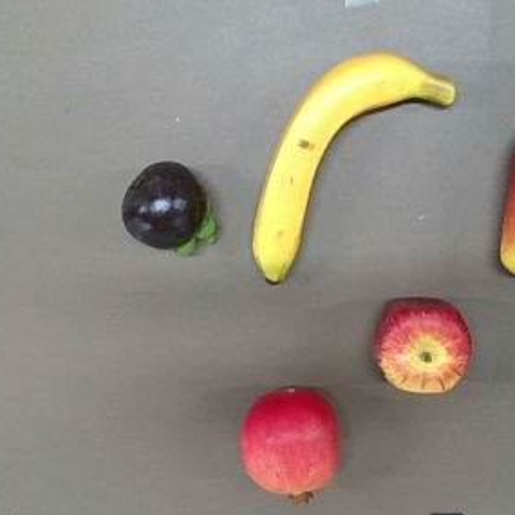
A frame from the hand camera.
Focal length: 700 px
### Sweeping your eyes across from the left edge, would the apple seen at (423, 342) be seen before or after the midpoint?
after

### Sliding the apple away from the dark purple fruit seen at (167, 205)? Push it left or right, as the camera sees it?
right

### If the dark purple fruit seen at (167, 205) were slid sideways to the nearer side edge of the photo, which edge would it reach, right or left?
left

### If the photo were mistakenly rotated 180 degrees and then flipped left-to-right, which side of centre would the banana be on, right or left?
right

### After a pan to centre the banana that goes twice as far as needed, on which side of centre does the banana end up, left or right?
left

